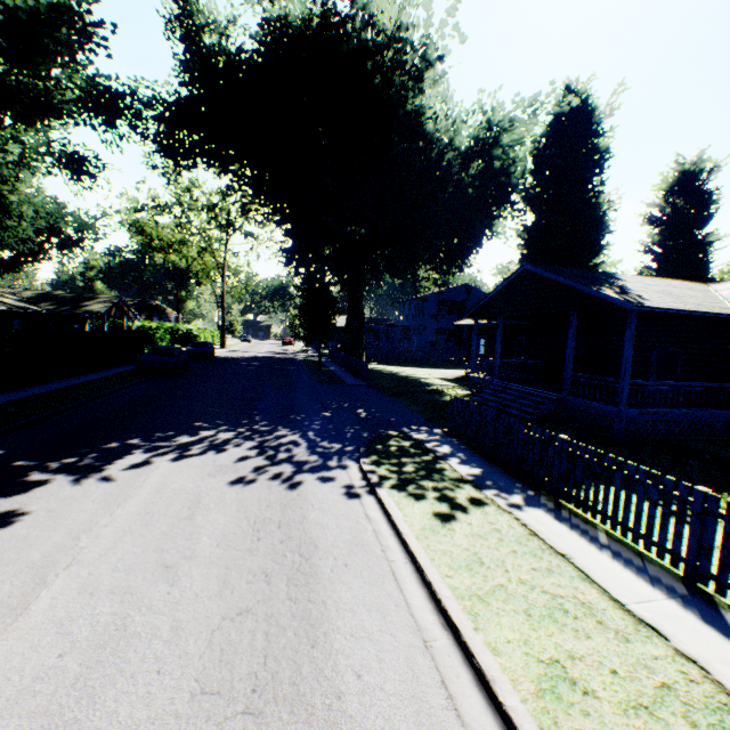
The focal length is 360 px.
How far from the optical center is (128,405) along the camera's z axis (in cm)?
1340

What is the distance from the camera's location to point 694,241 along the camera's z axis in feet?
89.1

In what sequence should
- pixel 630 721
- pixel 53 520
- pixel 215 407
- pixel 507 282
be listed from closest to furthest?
pixel 630 721, pixel 53 520, pixel 215 407, pixel 507 282

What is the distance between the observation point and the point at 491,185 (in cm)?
2409

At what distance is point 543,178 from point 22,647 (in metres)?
29.1

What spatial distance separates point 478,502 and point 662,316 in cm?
1325

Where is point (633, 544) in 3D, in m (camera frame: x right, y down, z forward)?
(4.27, 2.86, 5.81)

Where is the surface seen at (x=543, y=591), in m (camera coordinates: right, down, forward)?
(2.16, 2.75, 4.43)

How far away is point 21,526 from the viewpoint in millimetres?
5328

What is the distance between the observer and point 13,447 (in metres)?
8.50

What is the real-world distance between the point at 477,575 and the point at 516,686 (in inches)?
58.4

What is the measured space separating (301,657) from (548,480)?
5.99 metres

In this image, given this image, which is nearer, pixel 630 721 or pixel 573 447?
pixel 630 721

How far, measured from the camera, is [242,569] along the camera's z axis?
4660mm

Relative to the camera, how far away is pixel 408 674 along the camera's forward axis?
3.36 meters

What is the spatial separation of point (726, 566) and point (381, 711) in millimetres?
4607

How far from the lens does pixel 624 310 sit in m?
13.2

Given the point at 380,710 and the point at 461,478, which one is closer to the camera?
the point at 380,710

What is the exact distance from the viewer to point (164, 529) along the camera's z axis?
5449mm

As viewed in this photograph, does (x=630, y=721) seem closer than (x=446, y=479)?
Yes

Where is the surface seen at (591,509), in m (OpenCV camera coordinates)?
(4.02, 2.56, 6.48)

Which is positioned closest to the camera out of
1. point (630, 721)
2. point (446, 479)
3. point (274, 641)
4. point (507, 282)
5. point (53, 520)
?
point (630, 721)

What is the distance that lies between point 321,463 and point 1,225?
4764cm
